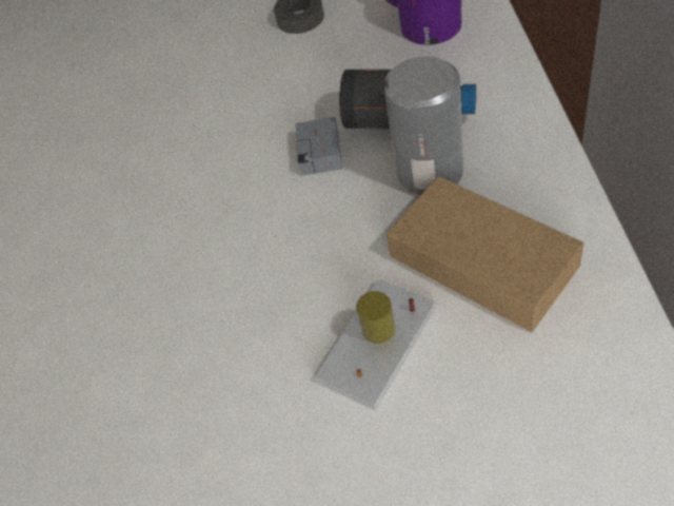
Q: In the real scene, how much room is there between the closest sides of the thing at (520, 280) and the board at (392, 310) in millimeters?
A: 22
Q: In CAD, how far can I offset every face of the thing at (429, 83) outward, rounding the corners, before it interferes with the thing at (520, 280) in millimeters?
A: 3
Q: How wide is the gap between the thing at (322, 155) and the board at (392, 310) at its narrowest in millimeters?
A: 150
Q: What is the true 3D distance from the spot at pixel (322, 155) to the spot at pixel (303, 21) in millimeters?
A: 236
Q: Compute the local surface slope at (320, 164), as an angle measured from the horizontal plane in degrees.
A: 90
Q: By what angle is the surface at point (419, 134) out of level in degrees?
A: 90
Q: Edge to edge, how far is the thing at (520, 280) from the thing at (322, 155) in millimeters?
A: 108
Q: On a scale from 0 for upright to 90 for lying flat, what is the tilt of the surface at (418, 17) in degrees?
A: 1
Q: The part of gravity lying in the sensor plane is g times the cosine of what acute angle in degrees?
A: 52
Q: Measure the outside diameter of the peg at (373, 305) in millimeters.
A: 29
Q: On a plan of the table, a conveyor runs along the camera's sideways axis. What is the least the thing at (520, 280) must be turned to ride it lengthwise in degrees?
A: 39
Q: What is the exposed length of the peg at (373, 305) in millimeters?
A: 37
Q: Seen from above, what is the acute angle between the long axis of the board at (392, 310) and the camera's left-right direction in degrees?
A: 59
